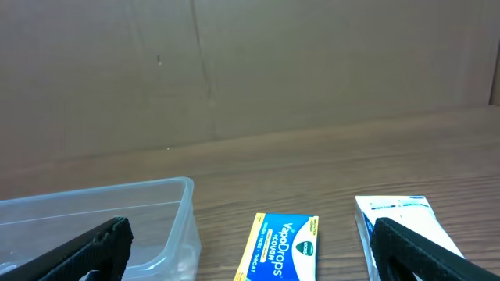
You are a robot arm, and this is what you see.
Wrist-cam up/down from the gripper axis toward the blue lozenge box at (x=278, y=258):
Down.
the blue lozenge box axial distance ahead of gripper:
0.12 meters.
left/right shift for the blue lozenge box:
Right: 0.03 meters.
